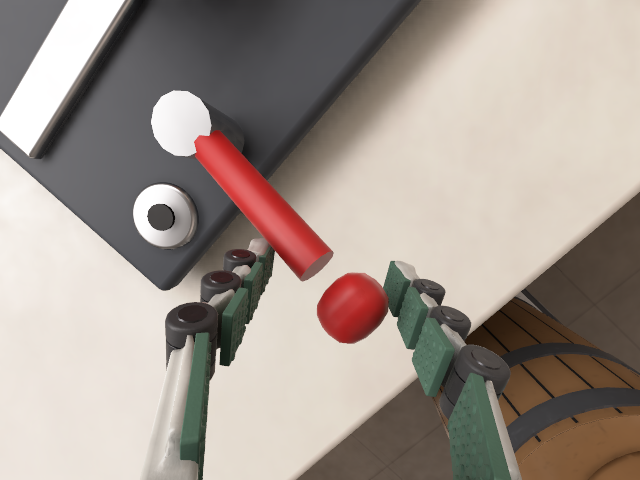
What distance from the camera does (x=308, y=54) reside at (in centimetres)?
20.5

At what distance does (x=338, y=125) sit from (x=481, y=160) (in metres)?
0.126

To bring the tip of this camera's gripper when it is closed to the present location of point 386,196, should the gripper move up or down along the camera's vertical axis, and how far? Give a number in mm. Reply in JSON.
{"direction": "up", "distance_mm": 61}

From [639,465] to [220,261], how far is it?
23.45 inches

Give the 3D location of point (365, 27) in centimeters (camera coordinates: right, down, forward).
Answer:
(3.2, -14.9, 19.8)

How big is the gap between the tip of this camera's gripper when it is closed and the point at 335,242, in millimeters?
118

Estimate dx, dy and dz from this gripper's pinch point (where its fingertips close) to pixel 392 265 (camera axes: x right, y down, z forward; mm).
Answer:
(34, -8, 9)

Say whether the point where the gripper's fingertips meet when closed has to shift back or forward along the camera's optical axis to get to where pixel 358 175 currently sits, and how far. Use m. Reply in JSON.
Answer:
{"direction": "forward", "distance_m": 0.104}

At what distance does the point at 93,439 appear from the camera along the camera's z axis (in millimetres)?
331

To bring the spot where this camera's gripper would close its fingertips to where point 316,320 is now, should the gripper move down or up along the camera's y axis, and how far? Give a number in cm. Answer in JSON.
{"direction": "down", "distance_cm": 5.8}

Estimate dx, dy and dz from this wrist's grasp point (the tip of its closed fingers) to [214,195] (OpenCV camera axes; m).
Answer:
(-0.091, -0.058, 0.081)

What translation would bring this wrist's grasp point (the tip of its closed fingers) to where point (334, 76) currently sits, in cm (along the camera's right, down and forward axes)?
(0.5, -14.1, 5.7)

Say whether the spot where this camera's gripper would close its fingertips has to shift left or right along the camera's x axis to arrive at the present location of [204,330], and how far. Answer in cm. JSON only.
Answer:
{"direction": "left", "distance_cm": 4.0}

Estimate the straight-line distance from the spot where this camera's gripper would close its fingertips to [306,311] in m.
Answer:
0.141

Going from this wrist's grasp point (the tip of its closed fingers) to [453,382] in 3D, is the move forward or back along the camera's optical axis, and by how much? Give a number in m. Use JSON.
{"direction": "back", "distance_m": 0.055}

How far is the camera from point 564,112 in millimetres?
229

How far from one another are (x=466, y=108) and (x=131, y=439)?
488 mm

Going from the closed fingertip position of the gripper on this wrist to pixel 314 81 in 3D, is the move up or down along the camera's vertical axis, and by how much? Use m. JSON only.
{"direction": "up", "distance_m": 0.138}

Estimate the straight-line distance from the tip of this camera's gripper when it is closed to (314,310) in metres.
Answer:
0.139

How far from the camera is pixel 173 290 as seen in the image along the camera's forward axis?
0.946 ft
